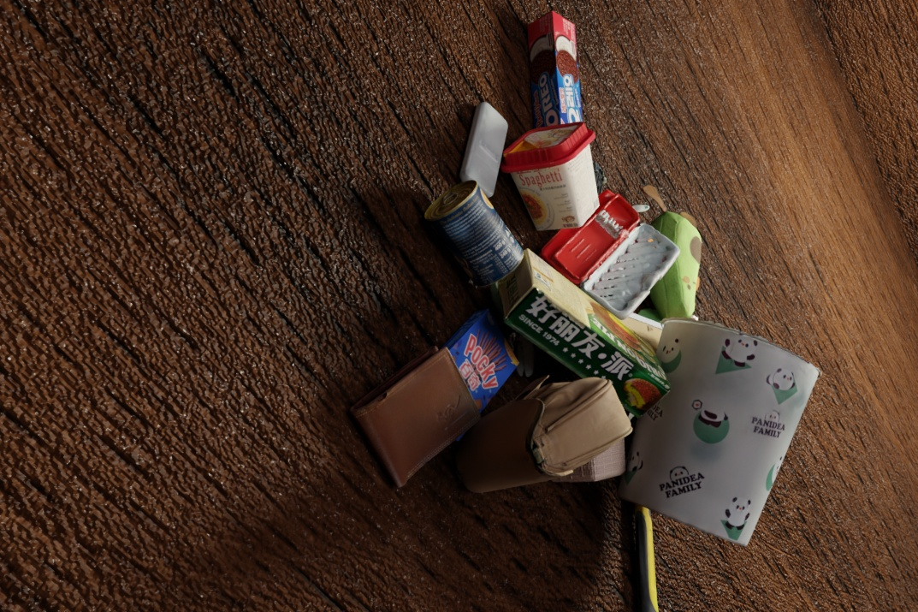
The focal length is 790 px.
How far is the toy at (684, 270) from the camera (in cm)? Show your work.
Edges: (656, 189), (663, 319)
Physical size across the line of sight ~ 22.3 cm
Size in pixels = sqrt((663 - 656)**2 + (319 - 189)**2) = 130 px
Depth = focal length * physical size / size in pixels = 790 * 22.3 / 130 = 135.5 cm
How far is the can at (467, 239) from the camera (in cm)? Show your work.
Edges: (443, 192), (506, 274)
Physical size across the line of sight ~ 12.6 cm
Size in pixels = sqrt((506 - 443)**2 + (274 - 192)**2) = 103 px
Depth = focal length * physical size / size in pixels = 790 * 12.6 / 103 = 96.6 cm
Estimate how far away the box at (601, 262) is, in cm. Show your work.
Edges: (559, 230), (642, 302)
Physical size across the line of sight ~ 16.0 cm
Size in pixels = sqrt((642 - 559)**2 + (302 - 230)**2) = 110 px
Depth = focal length * physical size / size in pixels = 790 * 16.0 / 110 = 114.9 cm
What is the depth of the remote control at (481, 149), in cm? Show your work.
Edges: (485, 101), (489, 197)
Physical size across the line of sight ~ 12.8 cm
Size in pixels = sqrt((489 - 485)**2 + (197 - 101)**2) = 96 px
Depth = focal length * physical size / size in pixels = 790 * 12.8 / 96 = 105.3 cm
